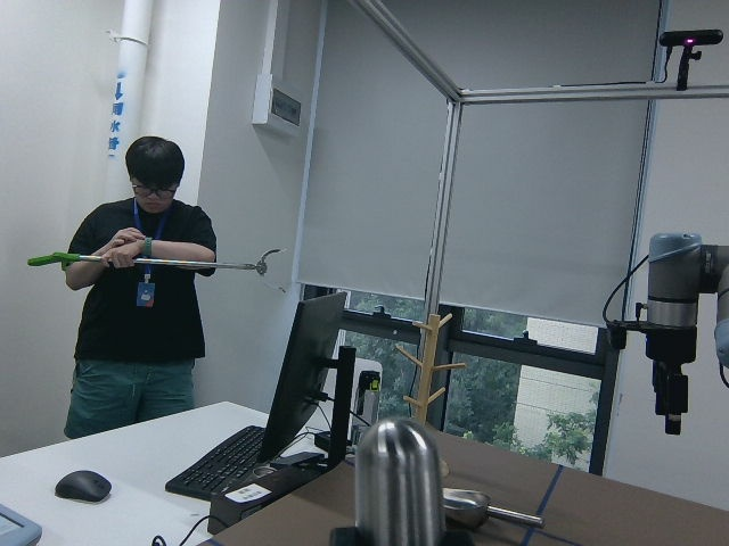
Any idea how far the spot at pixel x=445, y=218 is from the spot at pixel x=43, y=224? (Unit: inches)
Roughly 74.2 inches.

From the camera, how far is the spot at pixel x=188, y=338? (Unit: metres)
About 2.083 metres from the camera.

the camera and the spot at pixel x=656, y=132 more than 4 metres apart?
Nope

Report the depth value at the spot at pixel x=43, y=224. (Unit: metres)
The depth is 2.355 metres.

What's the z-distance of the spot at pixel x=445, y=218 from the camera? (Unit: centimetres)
Roughly 145.0 centimetres.

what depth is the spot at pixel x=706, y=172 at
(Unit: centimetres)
It's roughly 213.4 centimetres from the lens.

